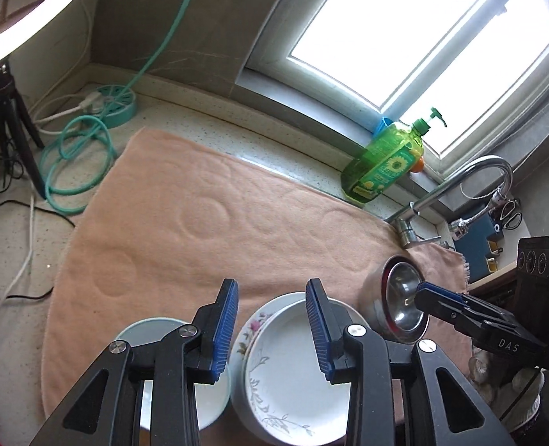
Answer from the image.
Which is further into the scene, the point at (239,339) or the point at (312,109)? The point at (312,109).
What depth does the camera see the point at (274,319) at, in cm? Around 22.9 centimeters.
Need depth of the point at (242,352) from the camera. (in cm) Around 22.3 centimeters.
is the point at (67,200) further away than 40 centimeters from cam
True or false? False.
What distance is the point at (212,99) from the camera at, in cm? Around 43.4 centimeters.
